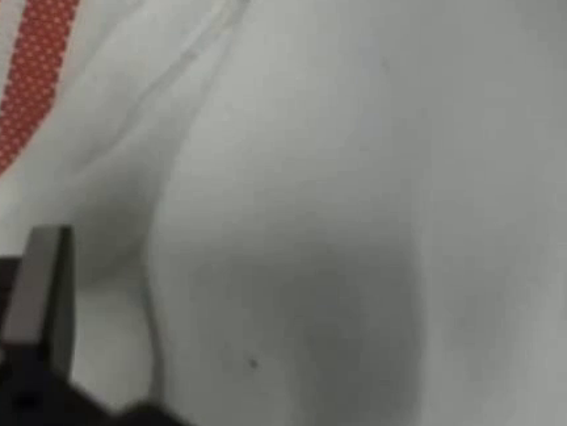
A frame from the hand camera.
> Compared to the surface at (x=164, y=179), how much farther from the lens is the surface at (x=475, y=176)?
2.7 cm
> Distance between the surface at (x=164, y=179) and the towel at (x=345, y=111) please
3.7 cm
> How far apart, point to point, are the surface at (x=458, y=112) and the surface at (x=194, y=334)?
7.0 cm
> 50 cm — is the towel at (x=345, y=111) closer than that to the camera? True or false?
true
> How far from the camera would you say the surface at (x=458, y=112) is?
20.1 cm
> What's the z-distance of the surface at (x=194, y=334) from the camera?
18.0 cm
